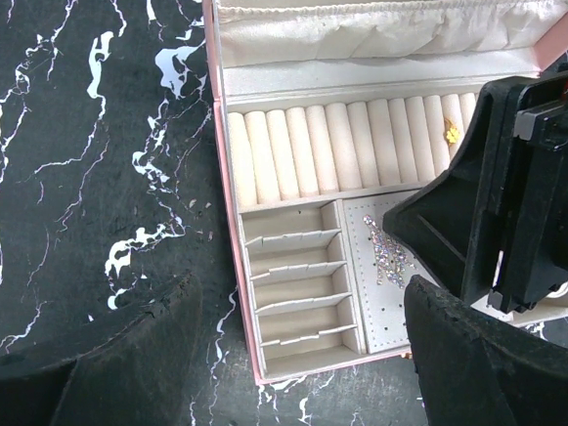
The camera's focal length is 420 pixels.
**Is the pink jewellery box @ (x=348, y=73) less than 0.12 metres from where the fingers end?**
No

